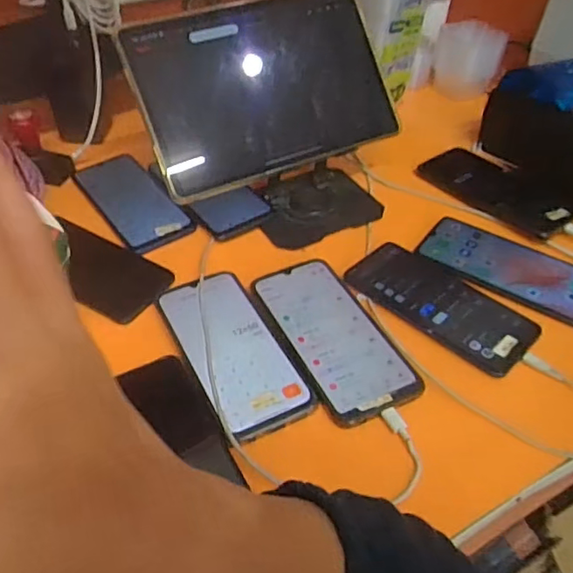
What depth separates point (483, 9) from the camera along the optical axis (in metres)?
0.86

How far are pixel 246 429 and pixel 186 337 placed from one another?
0.10 meters

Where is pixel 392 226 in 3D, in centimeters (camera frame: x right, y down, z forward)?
(11.0, -6.2, 60.7)

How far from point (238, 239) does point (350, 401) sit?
0.22 meters

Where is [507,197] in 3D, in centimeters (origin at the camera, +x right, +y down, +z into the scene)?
(26.0, -10.4, 69.4)

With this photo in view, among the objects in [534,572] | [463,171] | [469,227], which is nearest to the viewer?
[469,227]

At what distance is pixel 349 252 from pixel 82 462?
18.43 inches

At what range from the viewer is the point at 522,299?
1.722 feet

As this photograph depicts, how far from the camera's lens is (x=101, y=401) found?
14.2cm

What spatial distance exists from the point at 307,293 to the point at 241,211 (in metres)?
0.14

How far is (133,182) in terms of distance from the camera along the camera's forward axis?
651mm

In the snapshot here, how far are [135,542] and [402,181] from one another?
1.990 ft

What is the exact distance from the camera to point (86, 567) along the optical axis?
12.4 cm

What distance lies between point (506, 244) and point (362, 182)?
18.1cm

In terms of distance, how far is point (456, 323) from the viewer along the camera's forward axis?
49.9 centimetres

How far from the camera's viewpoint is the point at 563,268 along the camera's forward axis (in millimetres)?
537

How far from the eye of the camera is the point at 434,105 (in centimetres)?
82.7

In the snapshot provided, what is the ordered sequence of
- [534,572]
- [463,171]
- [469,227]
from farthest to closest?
[534,572], [463,171], [469,227]

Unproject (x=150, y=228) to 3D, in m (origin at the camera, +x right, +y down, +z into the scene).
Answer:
(-0.139, -0.059, 0.593)

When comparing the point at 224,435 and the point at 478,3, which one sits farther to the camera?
the point at 478,3

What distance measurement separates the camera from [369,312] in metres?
0.52

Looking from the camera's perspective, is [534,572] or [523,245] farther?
[534,572]

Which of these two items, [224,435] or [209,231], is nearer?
[224,435]
